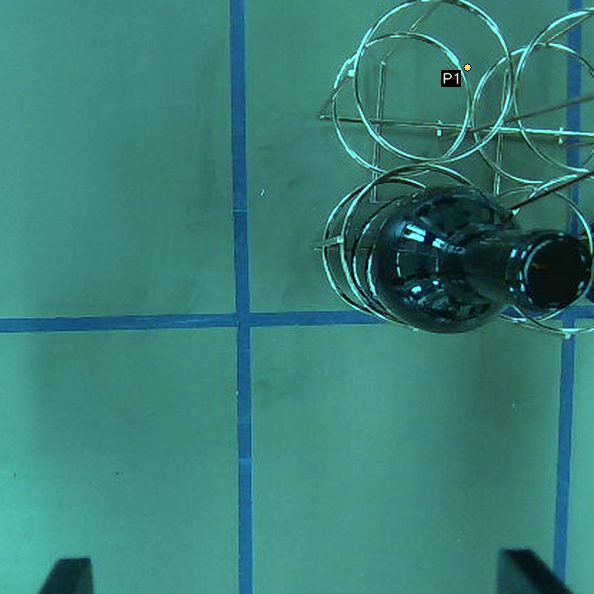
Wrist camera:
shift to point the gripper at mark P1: Right: 5.7 in and up: 8.2 in
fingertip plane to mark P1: 12.7 in
